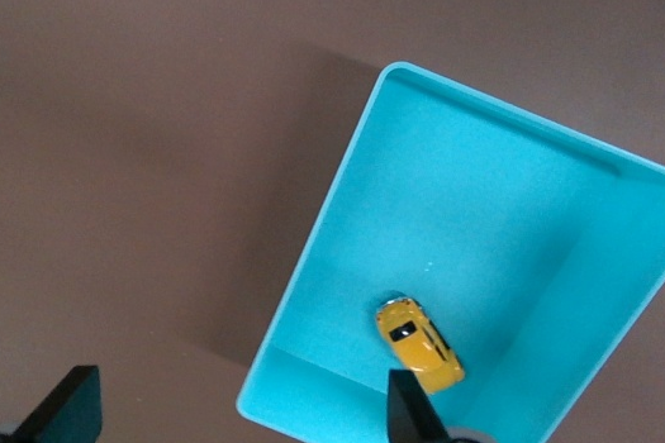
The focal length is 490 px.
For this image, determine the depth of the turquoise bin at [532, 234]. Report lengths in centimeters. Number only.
44.1
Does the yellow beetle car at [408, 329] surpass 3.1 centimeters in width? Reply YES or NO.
YES
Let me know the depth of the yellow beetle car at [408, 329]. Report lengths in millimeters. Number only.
453
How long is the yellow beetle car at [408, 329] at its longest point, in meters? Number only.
0.097
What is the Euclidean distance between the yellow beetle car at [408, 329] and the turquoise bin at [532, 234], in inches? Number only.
5.6
